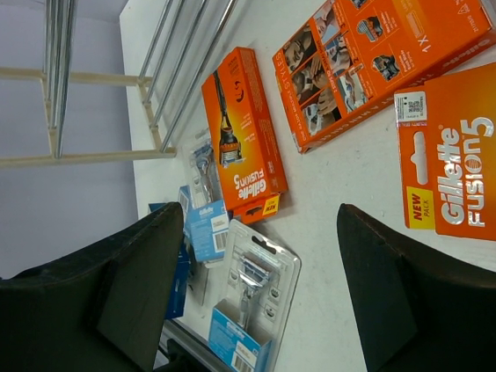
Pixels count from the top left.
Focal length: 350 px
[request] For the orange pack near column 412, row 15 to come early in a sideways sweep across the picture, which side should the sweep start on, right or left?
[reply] Right.
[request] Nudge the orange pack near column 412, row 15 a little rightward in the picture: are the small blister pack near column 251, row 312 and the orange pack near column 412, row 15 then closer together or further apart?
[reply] Further apart.
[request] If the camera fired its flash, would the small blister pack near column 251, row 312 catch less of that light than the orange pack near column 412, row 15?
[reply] Yes.
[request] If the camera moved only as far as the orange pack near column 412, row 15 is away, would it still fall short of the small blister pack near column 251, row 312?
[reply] Yes.
